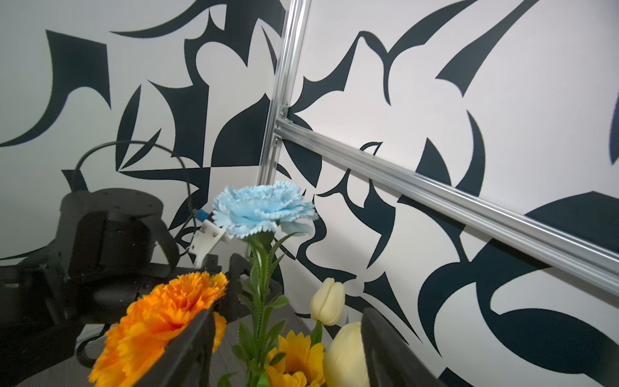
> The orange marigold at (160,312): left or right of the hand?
left
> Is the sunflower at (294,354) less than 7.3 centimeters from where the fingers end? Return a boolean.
false
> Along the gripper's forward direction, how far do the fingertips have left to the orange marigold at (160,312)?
2.1 centimeters
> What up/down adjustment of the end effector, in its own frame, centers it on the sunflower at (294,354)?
13.0 centimeters down
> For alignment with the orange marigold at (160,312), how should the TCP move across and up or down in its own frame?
8.1 centimeters to the left, then 2.5 centimeters down
